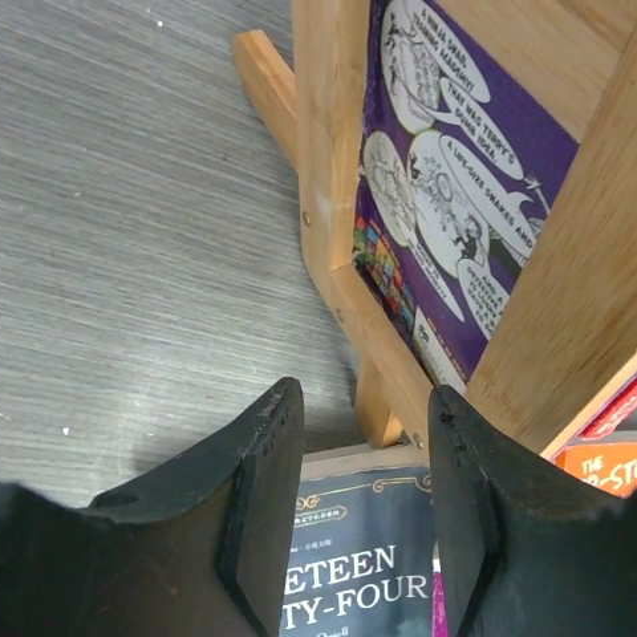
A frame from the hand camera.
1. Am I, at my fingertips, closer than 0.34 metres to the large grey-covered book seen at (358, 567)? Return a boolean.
true
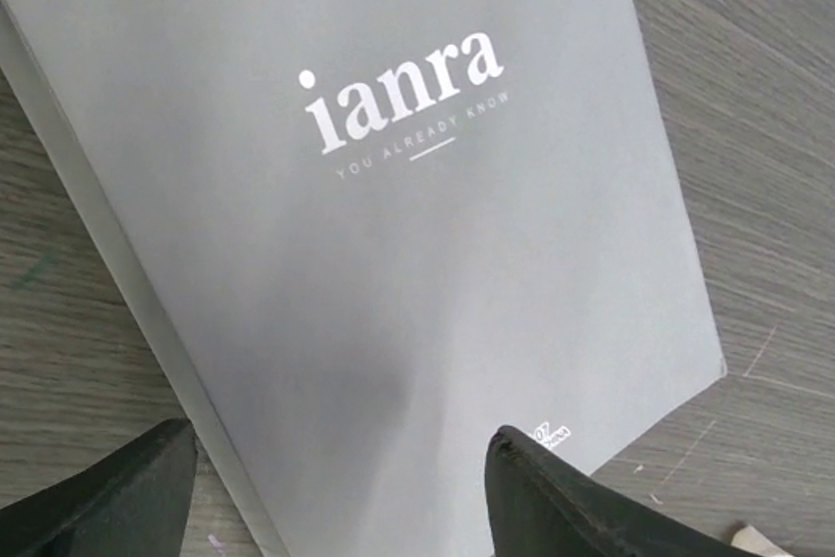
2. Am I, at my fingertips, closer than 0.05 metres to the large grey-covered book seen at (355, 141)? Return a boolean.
false
